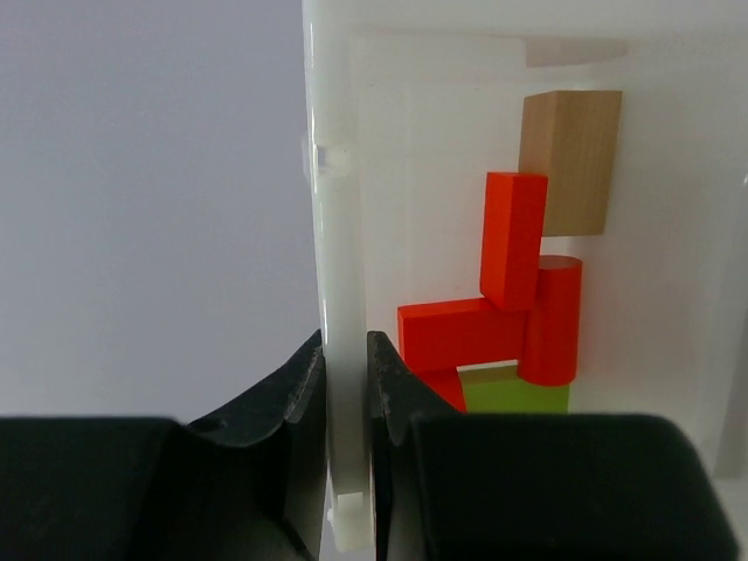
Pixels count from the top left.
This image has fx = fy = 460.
**Does the width of the tan block @ (569, 127) exceed 8 centimeters? Write 1 for yes and 0 for no.**
0

**Toward which side of the image, left or right, must the lime-green block @ (505, 394) move to be horizontally centred?**
left

**Compared with the tan block @ (569, 127), is the red rectangular block @ (452, 333) further right or left in the photo?**
left

**Vertically in the frame, which direction is the tan block @ (569, 127) from the red rectangular block @ (452, 333): down or up?**
up

**To get the tan block @ (569, 127) to the lime-green block @ (505, 394), which way does it have to go in the frame: down or up?**
down

